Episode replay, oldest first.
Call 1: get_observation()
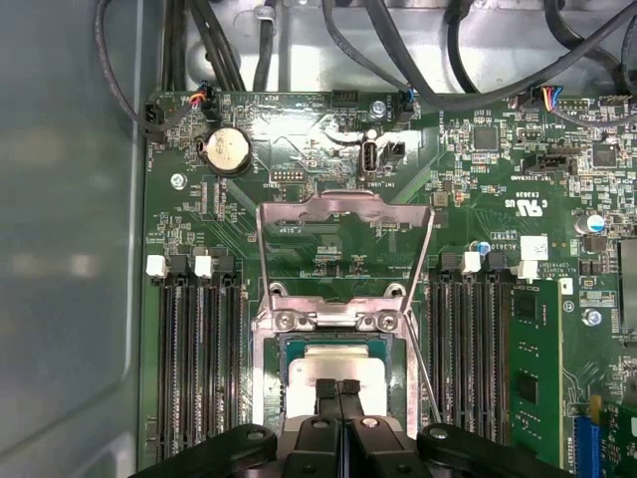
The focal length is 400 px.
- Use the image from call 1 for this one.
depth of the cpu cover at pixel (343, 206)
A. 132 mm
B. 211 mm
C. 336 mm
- A
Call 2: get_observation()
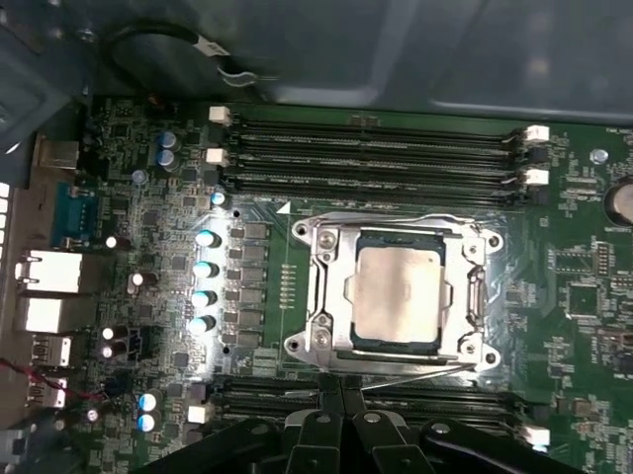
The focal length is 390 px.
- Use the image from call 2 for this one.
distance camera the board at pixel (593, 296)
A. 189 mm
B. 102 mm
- A
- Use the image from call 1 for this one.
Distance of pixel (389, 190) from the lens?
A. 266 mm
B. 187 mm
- B
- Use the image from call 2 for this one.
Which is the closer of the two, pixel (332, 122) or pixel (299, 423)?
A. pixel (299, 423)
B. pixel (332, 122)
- A
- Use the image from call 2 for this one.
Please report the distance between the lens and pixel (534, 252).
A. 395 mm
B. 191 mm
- B
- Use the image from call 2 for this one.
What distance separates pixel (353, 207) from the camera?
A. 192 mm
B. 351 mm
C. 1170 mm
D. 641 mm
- A
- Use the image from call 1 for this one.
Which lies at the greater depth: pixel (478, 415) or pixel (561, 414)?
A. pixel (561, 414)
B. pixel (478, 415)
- B
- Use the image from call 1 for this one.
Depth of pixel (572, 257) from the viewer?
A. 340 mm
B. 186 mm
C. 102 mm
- B
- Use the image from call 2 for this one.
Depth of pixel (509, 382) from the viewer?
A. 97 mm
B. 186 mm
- B
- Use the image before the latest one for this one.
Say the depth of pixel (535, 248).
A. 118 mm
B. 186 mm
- B
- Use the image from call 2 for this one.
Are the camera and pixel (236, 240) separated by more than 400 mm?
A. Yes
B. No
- B
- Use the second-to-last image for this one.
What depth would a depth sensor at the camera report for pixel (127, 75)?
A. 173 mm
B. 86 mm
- A
